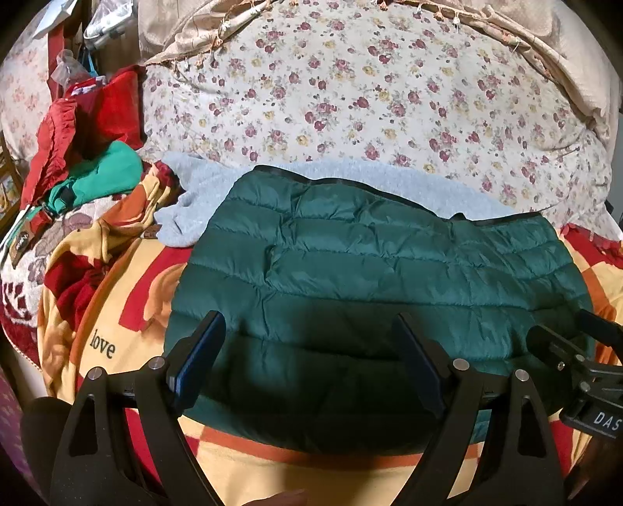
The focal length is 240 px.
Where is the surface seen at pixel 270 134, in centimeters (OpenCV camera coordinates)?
(-7.9, -25.0, 44.9)

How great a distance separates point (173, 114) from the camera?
47.3 cm

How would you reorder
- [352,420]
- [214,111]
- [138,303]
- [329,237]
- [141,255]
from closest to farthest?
[352,420] → [329,237] → [138,303] → [141,255] → [214,111]

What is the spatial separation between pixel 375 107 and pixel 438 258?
1.211ft

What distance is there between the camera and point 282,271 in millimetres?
174

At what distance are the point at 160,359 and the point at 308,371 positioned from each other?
8.0 centimetres

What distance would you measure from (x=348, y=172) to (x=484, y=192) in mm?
292

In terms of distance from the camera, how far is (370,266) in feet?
0.552

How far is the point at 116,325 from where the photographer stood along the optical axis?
22.0 centimetres

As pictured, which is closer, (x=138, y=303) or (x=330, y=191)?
(x=330, y=191)

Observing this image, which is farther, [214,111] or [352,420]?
[214,111]

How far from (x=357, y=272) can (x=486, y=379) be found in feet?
0.376

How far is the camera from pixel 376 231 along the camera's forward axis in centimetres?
19.4

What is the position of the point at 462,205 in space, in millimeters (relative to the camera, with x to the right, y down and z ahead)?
(284, -91, 372)

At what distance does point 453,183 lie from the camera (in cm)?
38.1

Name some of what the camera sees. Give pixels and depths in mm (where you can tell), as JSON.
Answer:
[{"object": "bright green garment", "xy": [105, 175]}, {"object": "green quilted jacket", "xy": [351, 280], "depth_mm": 162}, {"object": "floral quilt", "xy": [351, 97], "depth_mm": 397}, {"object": "patterned blanket", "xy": [117, 296], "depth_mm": 254}, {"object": "pale grey fleece garment", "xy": [187, 218], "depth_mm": 372}]

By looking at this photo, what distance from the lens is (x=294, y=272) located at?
0.565ft

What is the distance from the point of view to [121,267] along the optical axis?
0.964ft
